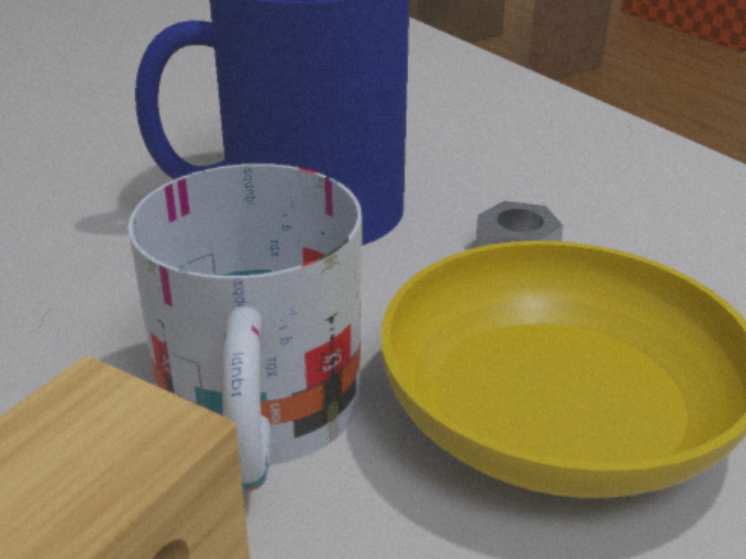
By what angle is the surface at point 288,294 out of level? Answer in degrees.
90 degrees

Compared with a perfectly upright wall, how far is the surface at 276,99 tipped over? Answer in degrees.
0 degrees

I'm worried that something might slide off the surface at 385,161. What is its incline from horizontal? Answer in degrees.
90 degrees

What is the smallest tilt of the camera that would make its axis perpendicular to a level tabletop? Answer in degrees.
57 degrees

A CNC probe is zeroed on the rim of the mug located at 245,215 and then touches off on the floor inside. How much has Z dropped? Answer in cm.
7.2cm

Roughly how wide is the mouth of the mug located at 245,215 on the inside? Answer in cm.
7.0cm

